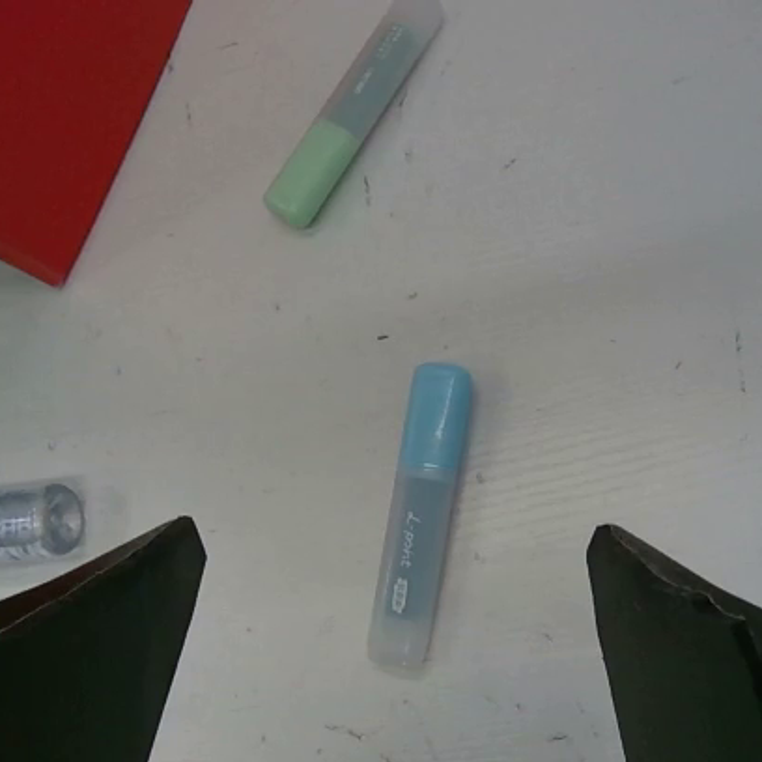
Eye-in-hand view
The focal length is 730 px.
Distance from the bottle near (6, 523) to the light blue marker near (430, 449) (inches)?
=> 7.3 in.
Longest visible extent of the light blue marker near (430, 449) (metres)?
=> 0.118 m.
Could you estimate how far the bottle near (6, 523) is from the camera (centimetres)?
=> 31.0 cm.
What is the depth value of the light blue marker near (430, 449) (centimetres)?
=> 28.3 cm.
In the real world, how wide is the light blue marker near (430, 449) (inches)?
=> 0.9 in.
